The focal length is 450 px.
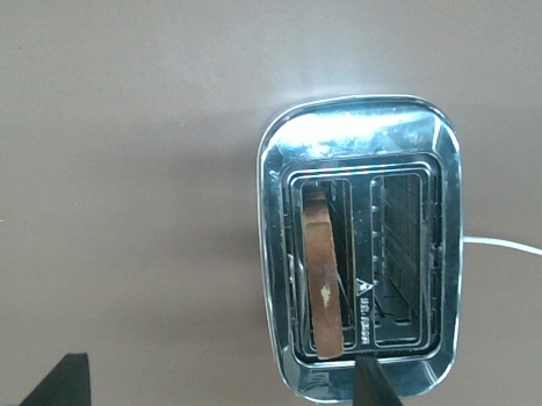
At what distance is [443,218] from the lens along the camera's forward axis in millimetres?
343

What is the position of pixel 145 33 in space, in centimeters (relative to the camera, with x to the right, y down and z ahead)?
(-13.8, -18.7, 48.7)

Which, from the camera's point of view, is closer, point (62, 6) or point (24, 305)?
point (62, 6)

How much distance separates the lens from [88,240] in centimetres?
53.5

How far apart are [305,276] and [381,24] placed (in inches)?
11.78

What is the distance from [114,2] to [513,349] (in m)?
0.630

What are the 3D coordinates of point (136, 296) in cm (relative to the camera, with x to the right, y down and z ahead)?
(-16.7, 11.6, 55.1)

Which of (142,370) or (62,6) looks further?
(142,370)

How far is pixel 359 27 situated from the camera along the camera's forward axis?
1.604 ft

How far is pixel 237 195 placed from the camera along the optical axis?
526 millimetres

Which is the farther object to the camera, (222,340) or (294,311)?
(222,340)

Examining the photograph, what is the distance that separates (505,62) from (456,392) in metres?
0.410

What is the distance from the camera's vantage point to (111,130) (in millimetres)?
508

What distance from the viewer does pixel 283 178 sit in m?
0.337

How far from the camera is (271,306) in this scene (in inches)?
14.26

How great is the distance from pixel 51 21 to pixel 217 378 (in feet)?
1.543

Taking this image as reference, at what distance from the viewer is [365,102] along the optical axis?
0.330 metres

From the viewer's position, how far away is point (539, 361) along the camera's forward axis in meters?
0.575

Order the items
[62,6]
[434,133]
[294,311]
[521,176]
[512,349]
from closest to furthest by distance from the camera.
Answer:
[434,133] < [294,311] < [62,6] < [521,176] < [512,349]

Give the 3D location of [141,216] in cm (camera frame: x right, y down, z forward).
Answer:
(-15.5, 1.6, 53.0)

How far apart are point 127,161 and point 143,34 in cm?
14.3

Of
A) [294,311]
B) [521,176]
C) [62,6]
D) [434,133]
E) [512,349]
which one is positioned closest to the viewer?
[434,133]

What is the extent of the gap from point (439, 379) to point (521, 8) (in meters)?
0.395
